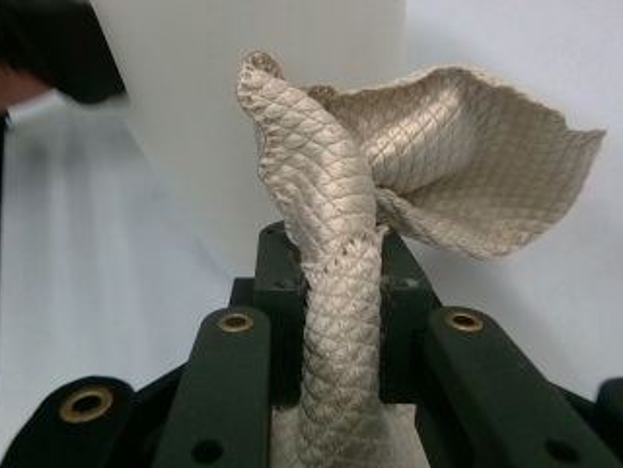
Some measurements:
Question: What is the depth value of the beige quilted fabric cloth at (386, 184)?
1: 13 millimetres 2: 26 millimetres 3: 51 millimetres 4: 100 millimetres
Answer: 4

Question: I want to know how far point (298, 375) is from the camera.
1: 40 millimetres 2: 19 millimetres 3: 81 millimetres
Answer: 3

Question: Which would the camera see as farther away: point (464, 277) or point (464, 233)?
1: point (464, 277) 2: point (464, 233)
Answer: 1

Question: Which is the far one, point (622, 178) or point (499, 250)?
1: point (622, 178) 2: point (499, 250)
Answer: 1

